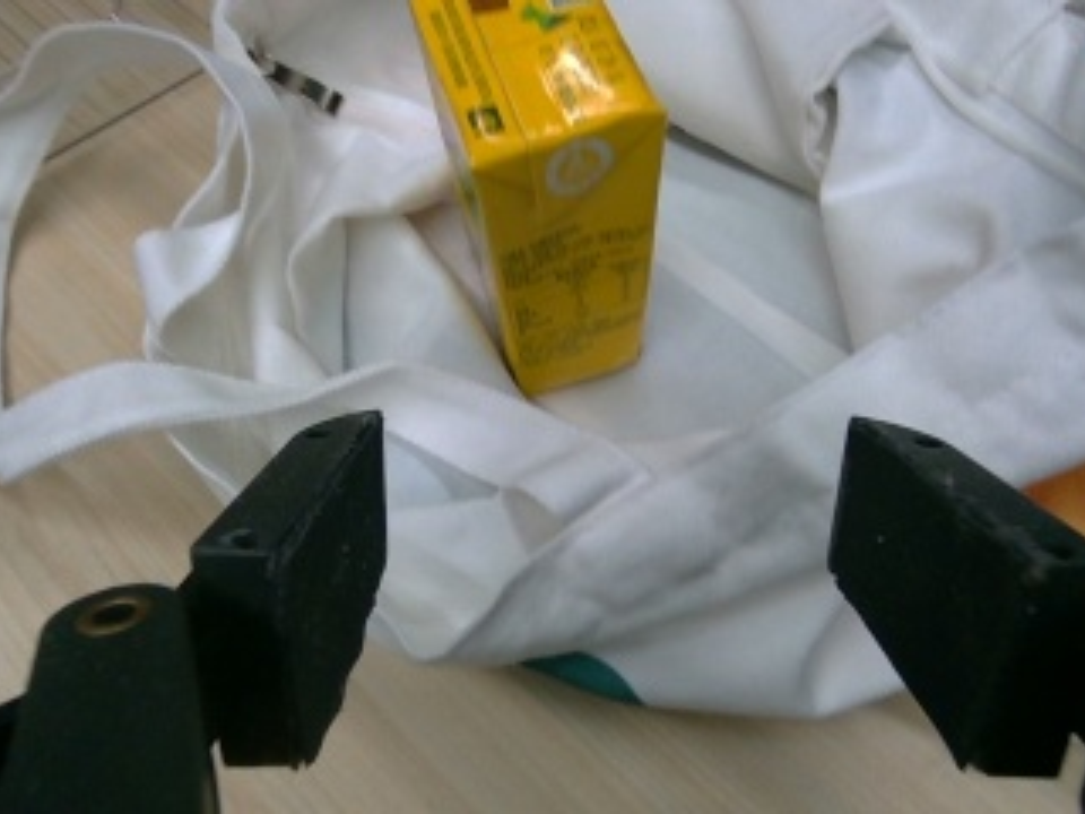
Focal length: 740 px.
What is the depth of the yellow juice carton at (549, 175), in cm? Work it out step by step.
Physical size ≈ 4.2 cm
Opposite edges: (466, 199), (662, 145)
Size in pixels = √((662 − 466)² + (199 − 145)²) = 203 px
Depth = focal length × physical size / size in pixels = 740 × 4.2 / 203 = 15.3 cm
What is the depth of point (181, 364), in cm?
19.4
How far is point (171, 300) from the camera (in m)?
0.189
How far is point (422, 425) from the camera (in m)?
0.198
